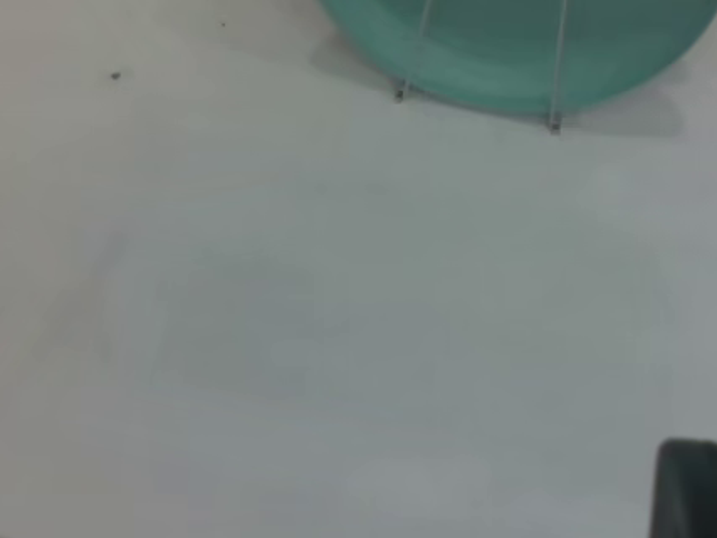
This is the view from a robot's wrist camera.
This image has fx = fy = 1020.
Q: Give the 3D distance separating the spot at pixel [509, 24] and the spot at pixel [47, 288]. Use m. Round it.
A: 0.27m
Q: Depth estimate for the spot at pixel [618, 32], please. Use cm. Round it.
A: 52cm
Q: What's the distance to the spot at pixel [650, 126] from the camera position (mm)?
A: 541mm
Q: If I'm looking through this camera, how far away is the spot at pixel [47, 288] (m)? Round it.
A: 0.48m
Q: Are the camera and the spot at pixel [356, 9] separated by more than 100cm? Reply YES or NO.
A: NO
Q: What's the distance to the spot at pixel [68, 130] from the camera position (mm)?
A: 533mm
